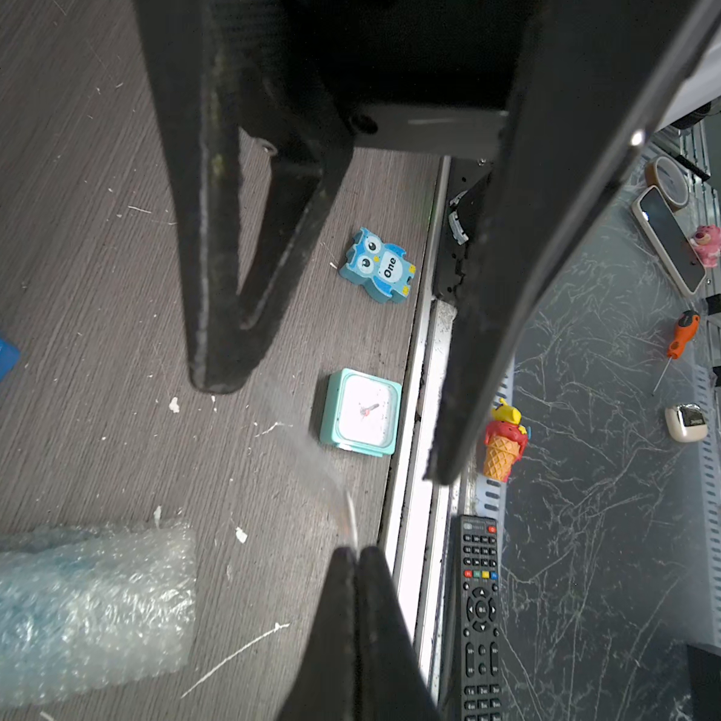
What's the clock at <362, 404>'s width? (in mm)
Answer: Maybe 67 mm.
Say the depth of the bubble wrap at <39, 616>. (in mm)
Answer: Depth: 202 mm.
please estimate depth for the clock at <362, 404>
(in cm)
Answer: Estimated at 34.8 cm.
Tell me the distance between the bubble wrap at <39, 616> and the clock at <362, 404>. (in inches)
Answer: Around 9.2 in, point to point.
